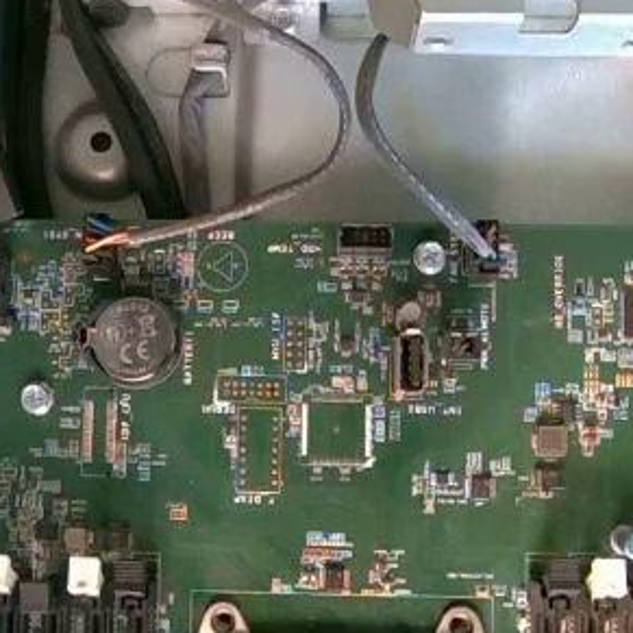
Operator: Which direction on screen, down or up, brings the coin battery to the green motherboard near (331, 438)?
Robot: Down.
Operator: What horizontal direction, left or right, takes the green motherboard near (331, 438) to the coin battery in this picture?
Robot: Left.
Operator: Can you tell me if the coin battery is narrow enough for a gripper that opens to 10 mm? (Y/N)
Robot: N.
